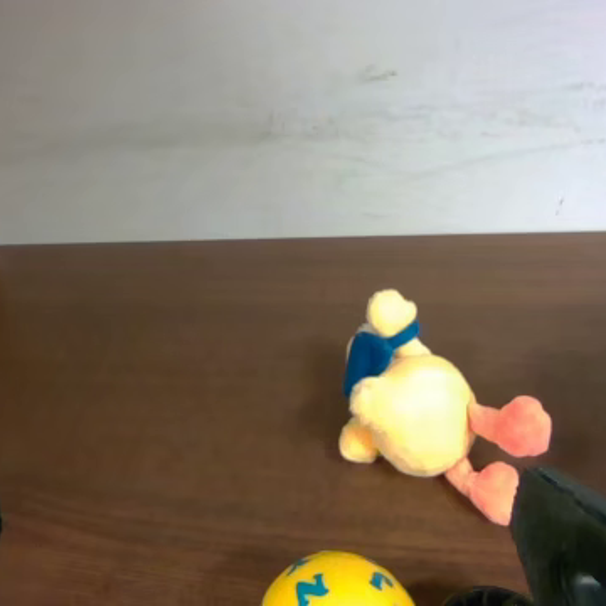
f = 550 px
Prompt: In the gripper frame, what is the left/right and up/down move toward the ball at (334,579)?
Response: 2.8 cm right, then 10.6 cm down

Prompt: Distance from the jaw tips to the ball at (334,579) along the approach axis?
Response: 6.4 cm

